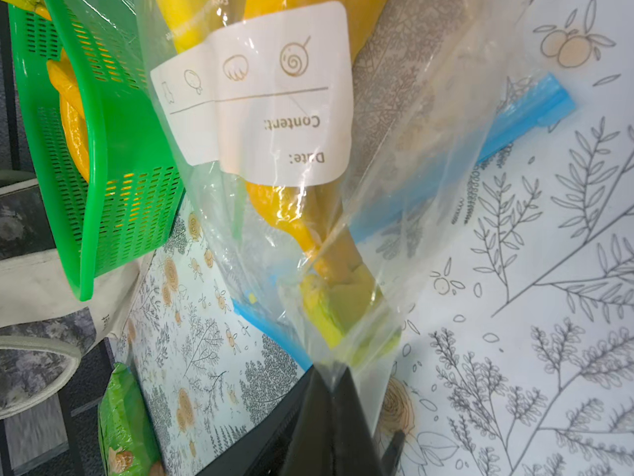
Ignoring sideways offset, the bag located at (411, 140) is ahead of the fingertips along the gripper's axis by 9.5 cm.
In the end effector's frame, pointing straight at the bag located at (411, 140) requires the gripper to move up.
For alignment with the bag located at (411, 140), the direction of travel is right.
